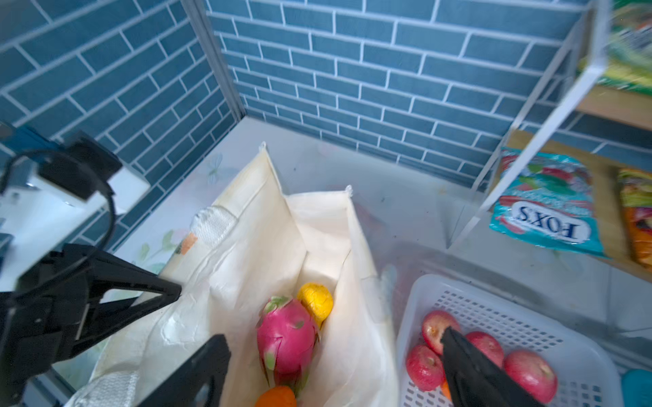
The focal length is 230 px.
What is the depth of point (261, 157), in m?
0.255
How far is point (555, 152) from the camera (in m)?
0.403
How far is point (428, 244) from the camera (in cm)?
51.3
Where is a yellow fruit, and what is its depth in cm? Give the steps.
Position in the image: (315, 299)
Edges: (305, 284), (328, 315)
Size in the image = sqrt((328 - 305)**2 + (315 - 284)**2) = 39 px
Physical size ~ 6.0 cm
Distance from the camera = focal length * physical size / size in the image = 230 * 6.0 / 39 = 35.4 cm
